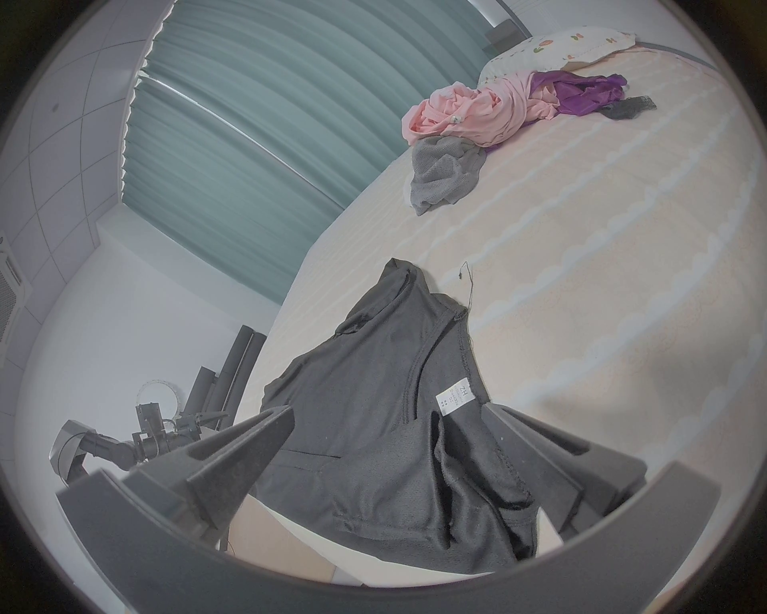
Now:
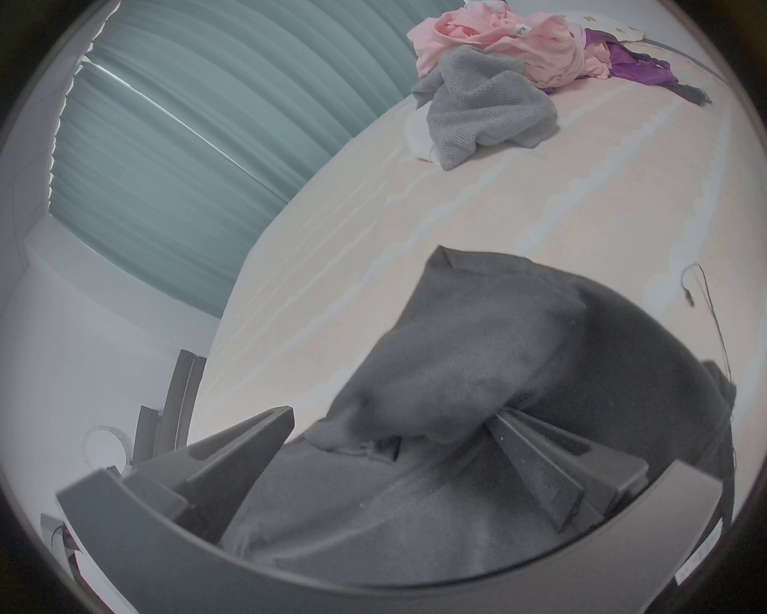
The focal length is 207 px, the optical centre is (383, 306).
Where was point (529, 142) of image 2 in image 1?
[453, 200]
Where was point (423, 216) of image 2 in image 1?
[398, 243]
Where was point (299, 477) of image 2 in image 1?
[327, 351]
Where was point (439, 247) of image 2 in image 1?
[392, 258]
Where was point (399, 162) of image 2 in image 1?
[404, 203]
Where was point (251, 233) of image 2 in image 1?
[312, 234]
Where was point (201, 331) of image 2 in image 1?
[264, 313]
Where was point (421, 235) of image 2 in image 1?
[394, 253]
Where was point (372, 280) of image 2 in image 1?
[373, 273]
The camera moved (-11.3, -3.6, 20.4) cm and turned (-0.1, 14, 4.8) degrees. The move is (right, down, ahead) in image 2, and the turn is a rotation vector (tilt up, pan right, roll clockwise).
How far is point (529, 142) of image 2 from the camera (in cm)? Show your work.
In image 1: (453, 200)
Lens distortion: too large to triangulate
Depth: about 13.1 cm
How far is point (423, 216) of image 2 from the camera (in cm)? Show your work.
In image 1: (398, 243)
Lens distortion: small
Corrected for the turn = (398, 243) rotated by (0.1, -14, -4.8) degrees = (342, 243)
Parallax in x = 342 - 423 = -81 px
Pixels from centre = 342 - 383 = -41 px
Depth = (focal length * move right - pixels from centre * move ahead) / parallax = (207 * (-11.3) - (-41) * 20.4) / (-81) = (-2339.1 - (-836.4)) / (-81) = -1502.7 / (-81) = 18.6 cm
